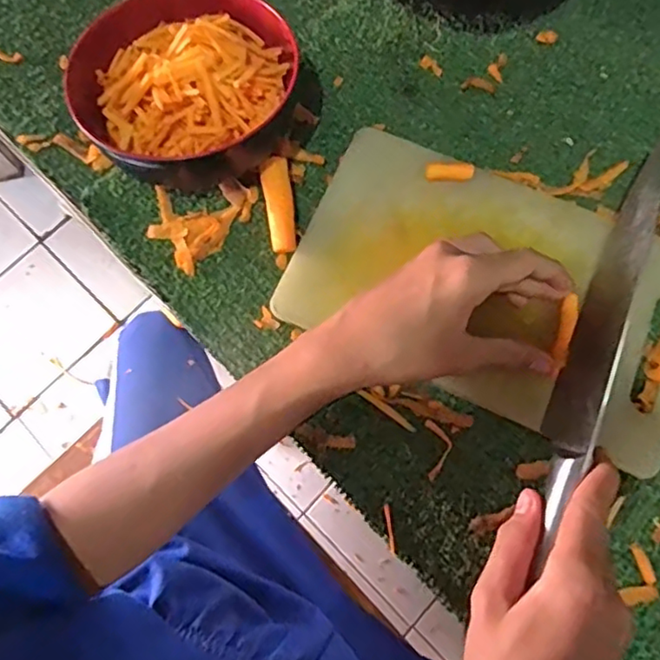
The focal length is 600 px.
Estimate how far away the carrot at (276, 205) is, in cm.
39.6
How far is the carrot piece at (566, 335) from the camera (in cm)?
35.8
